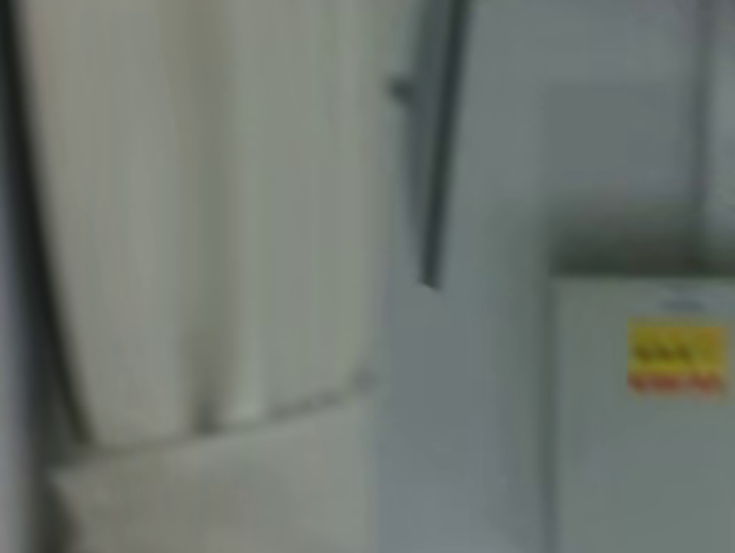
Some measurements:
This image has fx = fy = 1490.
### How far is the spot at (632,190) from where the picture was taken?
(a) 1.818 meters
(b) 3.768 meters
(b) 3.768 meters

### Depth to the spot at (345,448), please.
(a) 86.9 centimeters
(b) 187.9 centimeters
(a) 86.9 centimeters

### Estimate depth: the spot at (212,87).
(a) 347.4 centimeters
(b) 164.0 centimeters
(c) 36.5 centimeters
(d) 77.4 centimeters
(d) 77.4 centimeters

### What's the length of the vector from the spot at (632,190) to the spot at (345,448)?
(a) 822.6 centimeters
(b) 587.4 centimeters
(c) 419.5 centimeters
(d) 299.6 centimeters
(d) 299.6 centimeters

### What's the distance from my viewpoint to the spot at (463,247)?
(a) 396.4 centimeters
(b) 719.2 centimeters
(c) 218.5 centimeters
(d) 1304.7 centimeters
(a) 396.4 centimeters

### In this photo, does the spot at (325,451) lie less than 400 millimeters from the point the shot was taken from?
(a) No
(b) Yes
(a) No

